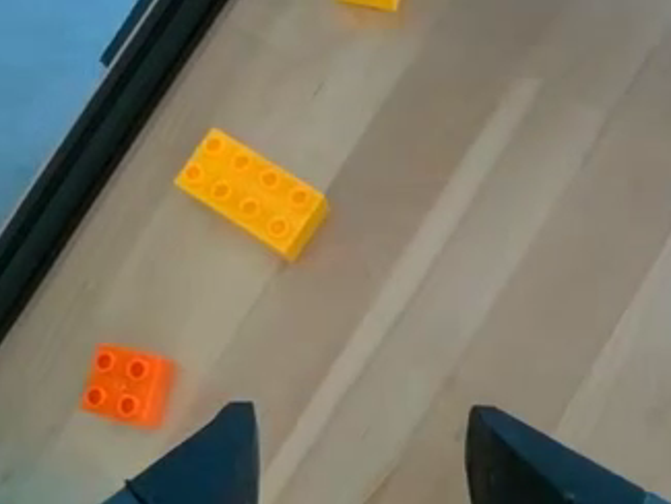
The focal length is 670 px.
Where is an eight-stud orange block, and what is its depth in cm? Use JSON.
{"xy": [244, 186], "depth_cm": 30.6}
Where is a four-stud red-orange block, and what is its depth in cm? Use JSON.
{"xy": [129, 379], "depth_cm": 29.9}
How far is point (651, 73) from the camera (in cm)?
30.4
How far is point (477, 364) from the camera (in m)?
0.29
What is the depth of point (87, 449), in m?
0.31
